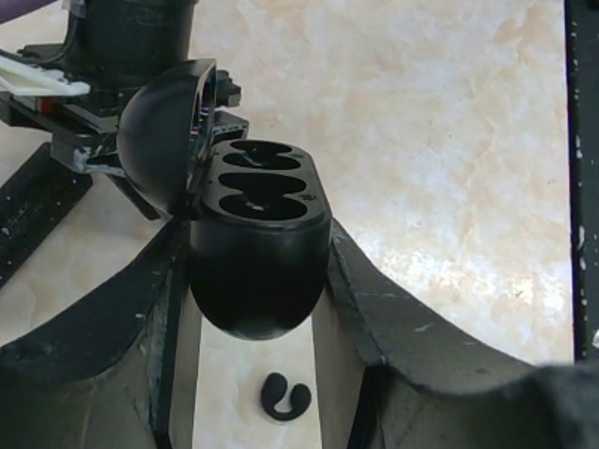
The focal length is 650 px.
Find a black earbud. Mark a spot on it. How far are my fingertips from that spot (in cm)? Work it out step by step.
Where the fingertips would meet: at (254, 234), depth ≈ 14.9 cm
Black earbud: at (277, 385), depth ≈ 34.3 cm
Ahead = object depth − fingertip depth = 34.3 − 14.9 = 19.4 cm
Right of the fingertips ≈ 1.2 cm
Down from the fingertips ≈ 10.6 cm
Distance = √(ahead² + right² + down²) = √(19.4² + 1.2² + 10.6²) = 22.1 cm
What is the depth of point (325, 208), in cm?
11.3
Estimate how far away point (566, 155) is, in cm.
42.4
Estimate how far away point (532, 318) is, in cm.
37.3
